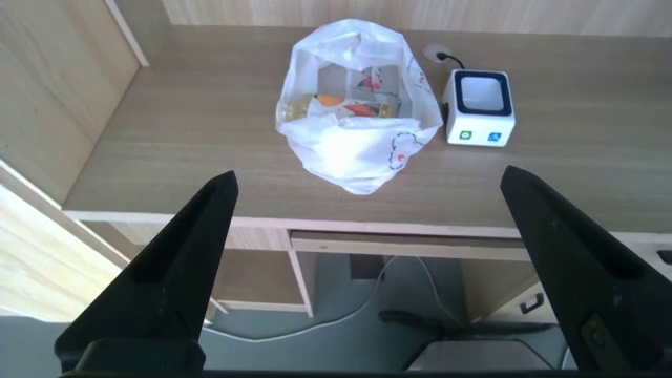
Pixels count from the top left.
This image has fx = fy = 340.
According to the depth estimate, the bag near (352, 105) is 531 mm from the camera.
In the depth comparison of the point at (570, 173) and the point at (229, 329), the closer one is the point at (570, 173).
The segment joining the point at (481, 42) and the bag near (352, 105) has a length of 384 mm.
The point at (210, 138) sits 575 mm from the camera.
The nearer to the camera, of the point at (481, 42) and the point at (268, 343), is the point at (481, 42).
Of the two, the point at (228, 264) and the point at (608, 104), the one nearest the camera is the point at (608, 104).
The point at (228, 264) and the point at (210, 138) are 619 mm apart.
